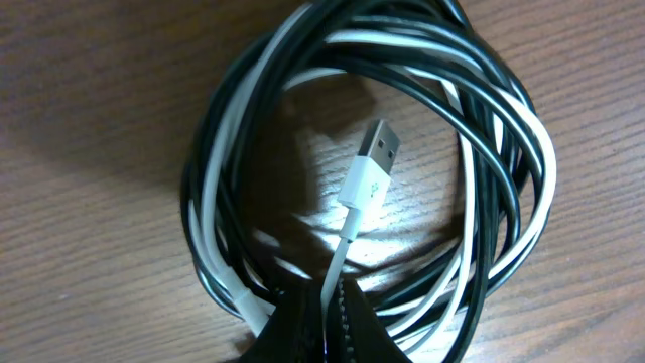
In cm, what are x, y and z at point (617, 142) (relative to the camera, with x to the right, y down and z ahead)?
(11.0, -1.5, 12.2)

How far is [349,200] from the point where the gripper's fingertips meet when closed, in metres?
0.03

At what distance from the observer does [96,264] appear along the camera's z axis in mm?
115

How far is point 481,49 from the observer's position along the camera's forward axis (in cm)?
9.0

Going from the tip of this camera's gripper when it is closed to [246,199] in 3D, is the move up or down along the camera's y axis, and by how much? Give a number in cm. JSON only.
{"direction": "up", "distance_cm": 2.8}

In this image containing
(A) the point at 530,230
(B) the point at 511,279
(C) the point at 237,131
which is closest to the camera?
(C) the point at 237,131

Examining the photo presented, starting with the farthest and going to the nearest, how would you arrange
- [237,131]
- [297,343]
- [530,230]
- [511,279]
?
1. [511,279]
2. [530,230]
3. [237,131]
4. [297,343]

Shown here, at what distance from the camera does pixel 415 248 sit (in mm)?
129

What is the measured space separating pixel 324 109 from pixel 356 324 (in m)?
0.07

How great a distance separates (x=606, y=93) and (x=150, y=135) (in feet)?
0.51

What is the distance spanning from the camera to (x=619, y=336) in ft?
0.53

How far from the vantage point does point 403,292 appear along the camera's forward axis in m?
0.13

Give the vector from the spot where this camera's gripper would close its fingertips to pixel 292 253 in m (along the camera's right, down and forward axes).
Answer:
(-0.011, -0.007, 0.028)

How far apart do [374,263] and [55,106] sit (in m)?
0.12

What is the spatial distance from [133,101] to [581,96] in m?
0.15

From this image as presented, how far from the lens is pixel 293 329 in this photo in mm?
66

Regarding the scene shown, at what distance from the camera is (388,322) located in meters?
0.13

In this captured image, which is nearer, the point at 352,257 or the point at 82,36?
the point at 82,36

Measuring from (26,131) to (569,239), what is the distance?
0.20m

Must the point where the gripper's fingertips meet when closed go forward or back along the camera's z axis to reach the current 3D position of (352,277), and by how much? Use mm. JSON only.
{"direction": "forward", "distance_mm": 34}

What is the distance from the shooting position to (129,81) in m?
0.10

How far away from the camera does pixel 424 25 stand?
0.09 m

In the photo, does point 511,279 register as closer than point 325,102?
No

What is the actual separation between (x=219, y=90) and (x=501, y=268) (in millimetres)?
111

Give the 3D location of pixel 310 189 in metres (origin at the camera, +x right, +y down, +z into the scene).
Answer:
(-0.005, 0.002, 0.114)

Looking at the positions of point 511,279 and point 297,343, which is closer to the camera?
point 297,343

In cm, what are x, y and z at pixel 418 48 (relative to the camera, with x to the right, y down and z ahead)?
(2.6, -3.7, 9.1)
